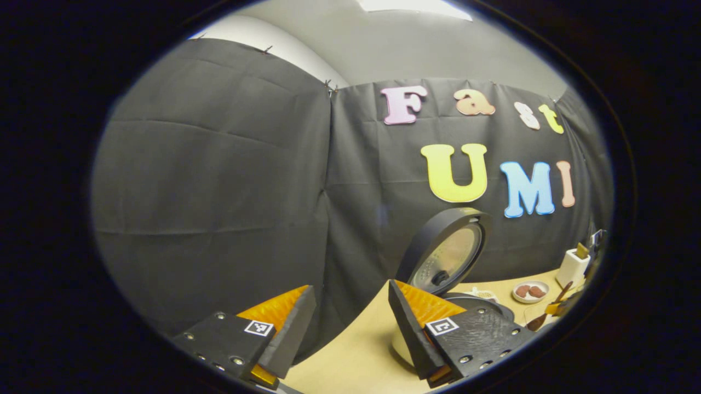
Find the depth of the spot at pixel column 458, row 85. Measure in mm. ~785 mm
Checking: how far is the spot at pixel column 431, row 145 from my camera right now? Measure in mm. ~845 mm
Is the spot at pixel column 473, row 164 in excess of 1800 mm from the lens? No
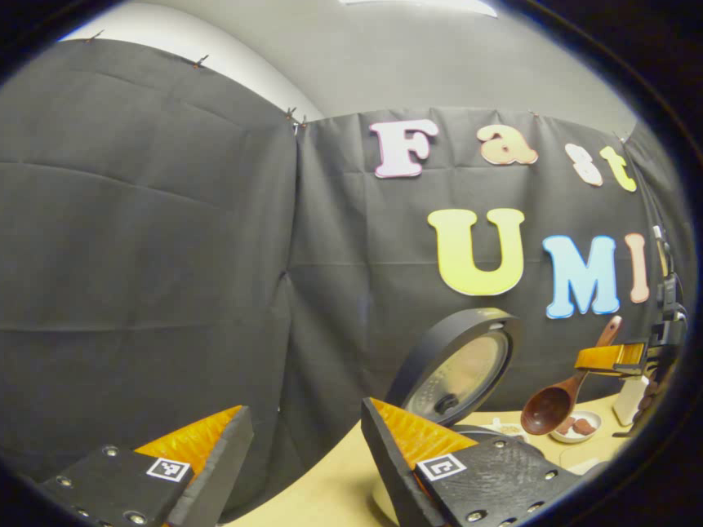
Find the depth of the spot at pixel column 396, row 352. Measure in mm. ~886 mm
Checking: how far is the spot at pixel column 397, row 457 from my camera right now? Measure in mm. ~80 mm
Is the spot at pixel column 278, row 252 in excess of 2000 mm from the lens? No
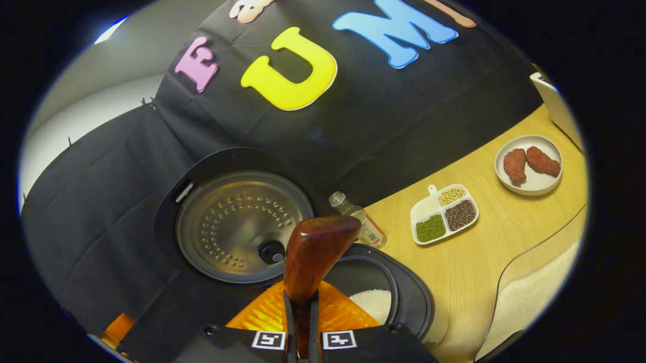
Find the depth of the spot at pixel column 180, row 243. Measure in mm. ~192 mm
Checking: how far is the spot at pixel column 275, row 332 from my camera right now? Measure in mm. ~55 mm
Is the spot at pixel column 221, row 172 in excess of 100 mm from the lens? Yes
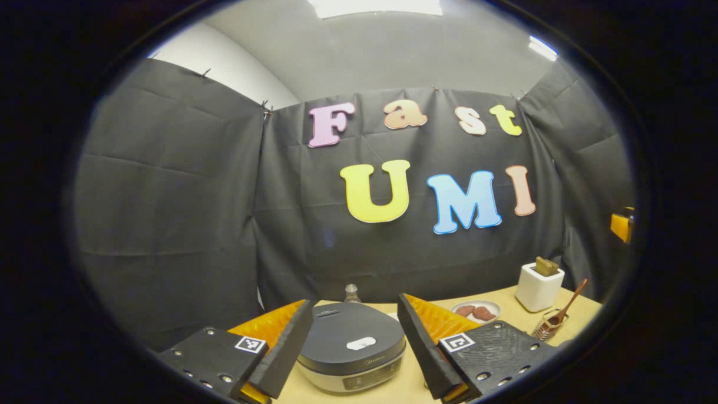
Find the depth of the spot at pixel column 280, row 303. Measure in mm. ~946 mm
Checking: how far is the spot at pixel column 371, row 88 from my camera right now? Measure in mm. ~2560 mm
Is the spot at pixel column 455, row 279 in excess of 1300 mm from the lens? No
